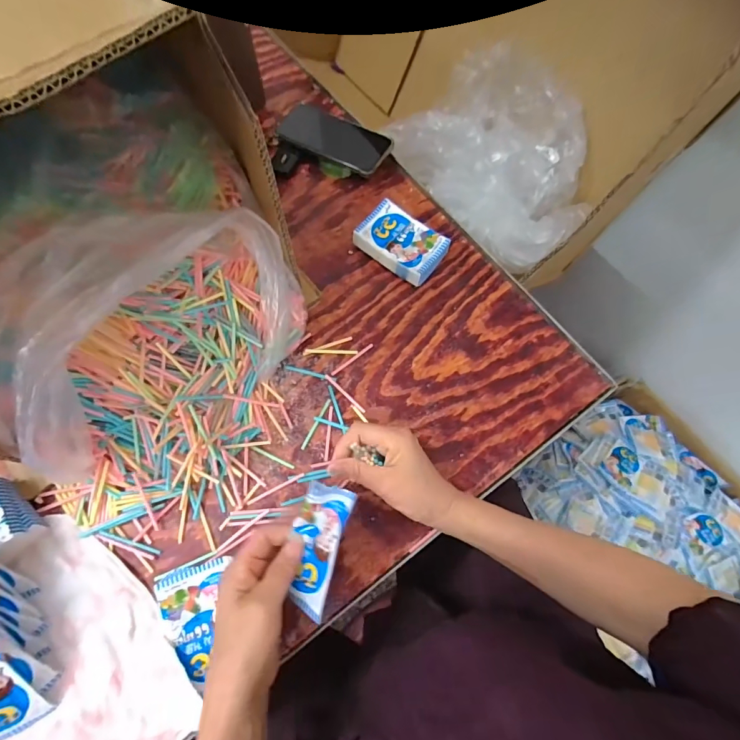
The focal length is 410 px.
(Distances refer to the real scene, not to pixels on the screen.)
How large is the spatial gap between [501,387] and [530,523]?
0.169 meters

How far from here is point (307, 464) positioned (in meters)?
0.441

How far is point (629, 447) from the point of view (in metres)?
0.822

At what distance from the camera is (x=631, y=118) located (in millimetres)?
527

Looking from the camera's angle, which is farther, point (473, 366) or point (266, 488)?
point (473, 366)

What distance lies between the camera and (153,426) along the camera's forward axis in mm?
425

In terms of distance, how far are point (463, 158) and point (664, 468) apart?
27.60 inches

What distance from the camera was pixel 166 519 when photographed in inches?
16.52

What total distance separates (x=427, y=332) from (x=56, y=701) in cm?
50.0

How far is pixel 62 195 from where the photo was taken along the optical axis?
14.92 inches

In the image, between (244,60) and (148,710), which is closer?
(148,710)

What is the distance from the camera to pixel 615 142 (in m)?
0.554

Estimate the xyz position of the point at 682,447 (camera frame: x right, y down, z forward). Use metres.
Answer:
(0.633, 0.157, 0.835)

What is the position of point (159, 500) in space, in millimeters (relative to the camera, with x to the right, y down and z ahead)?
(-213, 132, 418)

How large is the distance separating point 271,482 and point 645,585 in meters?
0.340

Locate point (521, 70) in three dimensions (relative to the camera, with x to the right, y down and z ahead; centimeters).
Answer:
(21.9, -43.4, 59.8)

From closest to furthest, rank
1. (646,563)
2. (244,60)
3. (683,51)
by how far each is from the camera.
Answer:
(646,563)
(683,51)
(244,60)

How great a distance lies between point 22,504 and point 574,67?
2.722ft

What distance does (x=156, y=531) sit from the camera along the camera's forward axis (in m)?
0.413

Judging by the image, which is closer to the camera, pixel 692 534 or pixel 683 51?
pixel 683 51

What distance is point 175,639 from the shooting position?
37.3cm

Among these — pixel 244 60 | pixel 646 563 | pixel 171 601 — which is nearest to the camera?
pixel 646 563

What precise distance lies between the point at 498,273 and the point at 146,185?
0.417 metres
